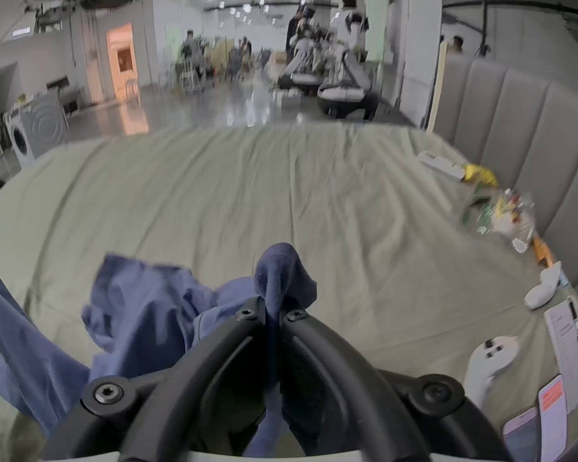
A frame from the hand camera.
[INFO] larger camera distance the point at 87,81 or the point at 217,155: the point at 87,81
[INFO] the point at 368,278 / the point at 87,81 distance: 808.4 cm
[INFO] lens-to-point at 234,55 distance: 487.1 cm
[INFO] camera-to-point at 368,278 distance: 31.3 cm
